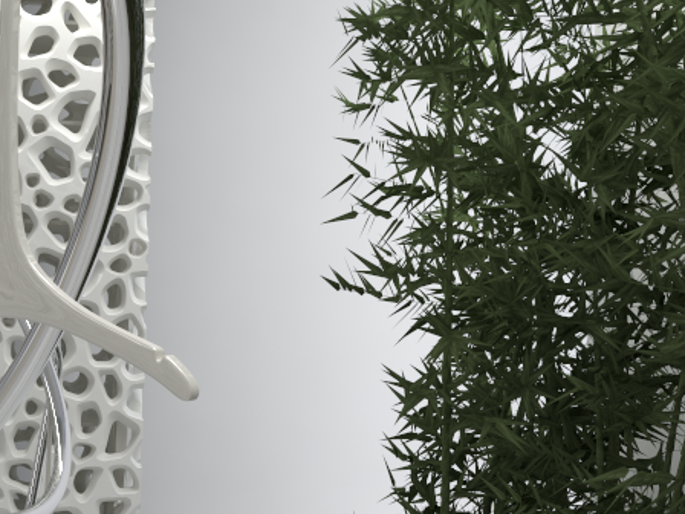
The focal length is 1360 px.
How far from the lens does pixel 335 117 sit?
8876 millimetres

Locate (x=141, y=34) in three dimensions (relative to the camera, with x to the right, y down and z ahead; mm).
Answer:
(-276, -305, 1851)

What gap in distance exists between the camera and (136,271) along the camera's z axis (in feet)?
20.6

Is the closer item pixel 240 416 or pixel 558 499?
pixel 558 499

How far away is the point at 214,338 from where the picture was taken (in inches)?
340

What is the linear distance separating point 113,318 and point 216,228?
2.47 metres

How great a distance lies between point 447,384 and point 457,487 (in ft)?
1.02

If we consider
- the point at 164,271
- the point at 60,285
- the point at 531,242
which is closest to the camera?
the point at 60,285

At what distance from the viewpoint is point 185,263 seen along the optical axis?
8.61m

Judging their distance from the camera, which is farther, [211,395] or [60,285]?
[211,395]

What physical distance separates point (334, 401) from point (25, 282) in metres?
7.56

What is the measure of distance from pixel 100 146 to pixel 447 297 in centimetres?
168

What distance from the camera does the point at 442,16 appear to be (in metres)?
3.47

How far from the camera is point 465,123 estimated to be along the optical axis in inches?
135

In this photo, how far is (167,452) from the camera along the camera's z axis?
854 centimetres

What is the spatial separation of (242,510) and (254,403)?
690 millimetres

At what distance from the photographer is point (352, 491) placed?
8799 millimetres

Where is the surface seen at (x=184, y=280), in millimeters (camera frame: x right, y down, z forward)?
(-1011, 151, 8612)

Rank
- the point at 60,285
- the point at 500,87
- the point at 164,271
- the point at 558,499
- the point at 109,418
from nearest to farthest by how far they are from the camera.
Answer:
the point at 60,285 → the point at 500,87 → the point at 558,499 → the point at 109,418 → the point at 164,271

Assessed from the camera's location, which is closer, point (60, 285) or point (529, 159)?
point (60, 285)

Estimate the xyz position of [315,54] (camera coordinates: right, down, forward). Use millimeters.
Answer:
(-179, -1311, 8863)

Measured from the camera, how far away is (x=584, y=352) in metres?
3.91

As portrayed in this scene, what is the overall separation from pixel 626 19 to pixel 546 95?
0.44 meters
